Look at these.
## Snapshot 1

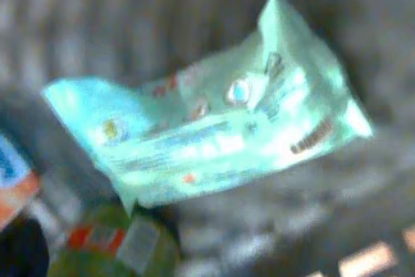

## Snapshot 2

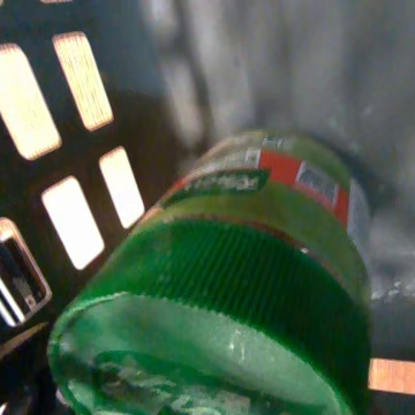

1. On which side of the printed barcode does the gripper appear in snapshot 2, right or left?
Left
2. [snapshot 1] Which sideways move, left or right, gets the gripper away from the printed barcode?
Right
